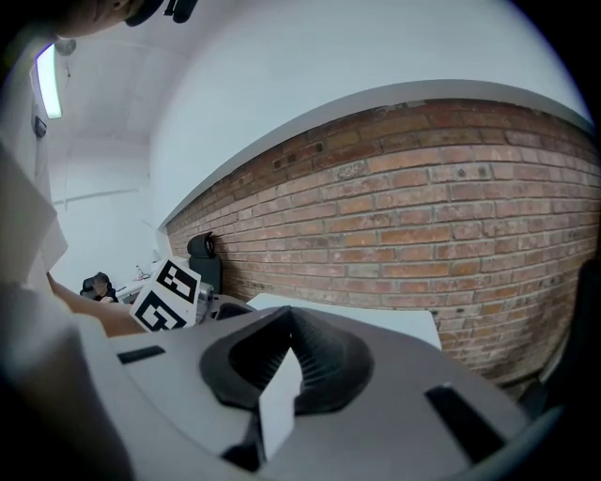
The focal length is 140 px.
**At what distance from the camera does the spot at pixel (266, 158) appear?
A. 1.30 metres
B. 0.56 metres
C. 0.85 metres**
B

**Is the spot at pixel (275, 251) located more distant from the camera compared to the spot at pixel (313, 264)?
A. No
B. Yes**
B

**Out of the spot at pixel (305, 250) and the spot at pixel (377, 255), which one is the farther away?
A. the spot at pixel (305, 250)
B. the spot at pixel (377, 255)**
A

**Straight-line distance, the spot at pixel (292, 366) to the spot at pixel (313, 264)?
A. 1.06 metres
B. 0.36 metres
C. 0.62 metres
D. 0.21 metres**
B

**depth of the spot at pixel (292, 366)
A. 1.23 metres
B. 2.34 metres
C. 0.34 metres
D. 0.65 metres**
C

